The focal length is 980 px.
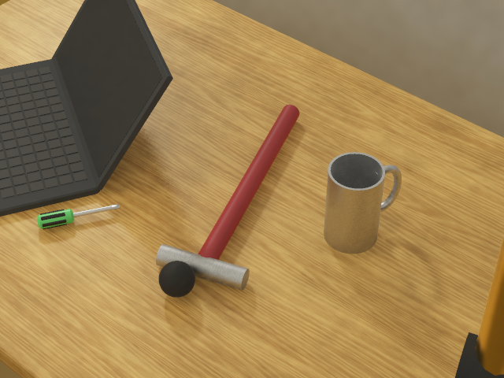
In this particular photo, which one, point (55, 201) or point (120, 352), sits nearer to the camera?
point (120, 352)

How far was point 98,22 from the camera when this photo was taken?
1.38 m

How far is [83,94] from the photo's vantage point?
54.00 inches

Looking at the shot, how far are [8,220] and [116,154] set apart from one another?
160 millimetres

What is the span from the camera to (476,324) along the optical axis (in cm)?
112.7

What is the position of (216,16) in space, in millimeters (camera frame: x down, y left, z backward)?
(-278, 57, -1589)

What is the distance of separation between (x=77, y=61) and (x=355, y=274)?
52.3 centimetres

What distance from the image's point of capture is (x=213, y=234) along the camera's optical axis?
47.16 inches

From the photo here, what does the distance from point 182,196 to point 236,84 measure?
0.818 ft

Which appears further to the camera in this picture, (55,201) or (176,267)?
(55,201)

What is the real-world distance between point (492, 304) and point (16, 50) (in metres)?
0.97

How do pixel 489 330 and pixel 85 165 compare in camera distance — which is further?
pixel 85 165

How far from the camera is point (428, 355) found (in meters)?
1.09

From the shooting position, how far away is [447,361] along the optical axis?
108.9cm

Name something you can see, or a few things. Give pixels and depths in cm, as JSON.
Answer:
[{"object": "laptop", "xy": [78, 107], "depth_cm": 137.4}, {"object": "hammer", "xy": [234, 213], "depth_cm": 122.5}]

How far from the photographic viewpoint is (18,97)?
1417mm

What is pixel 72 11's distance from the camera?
5.253ft

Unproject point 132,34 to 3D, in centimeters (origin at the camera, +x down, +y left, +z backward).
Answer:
(-20.4, 15.7, -129.5)
